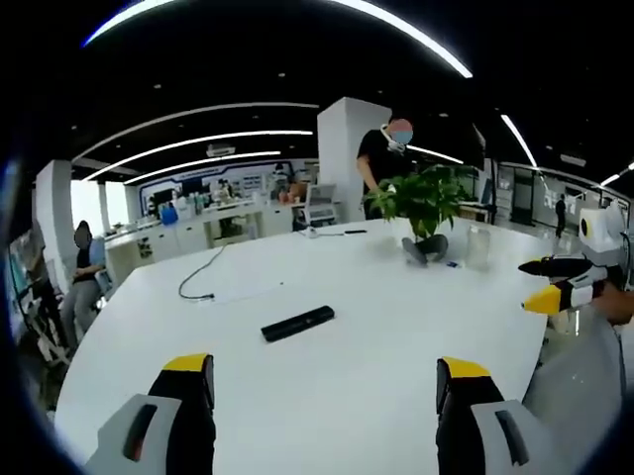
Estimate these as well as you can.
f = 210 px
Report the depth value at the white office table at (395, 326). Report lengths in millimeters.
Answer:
The camera is 371 mm from the white office table at (395, 326).
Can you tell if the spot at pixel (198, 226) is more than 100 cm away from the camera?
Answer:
Yep
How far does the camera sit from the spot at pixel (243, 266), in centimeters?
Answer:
71.2 cm, roughly.
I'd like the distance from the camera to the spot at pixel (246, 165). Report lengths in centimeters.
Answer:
Roughly 431.9 cm from the viewpoint.
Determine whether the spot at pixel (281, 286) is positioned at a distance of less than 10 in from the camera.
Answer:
Nope
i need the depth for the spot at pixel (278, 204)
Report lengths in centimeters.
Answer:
Roughly 277.9 cm from the viewpoint.
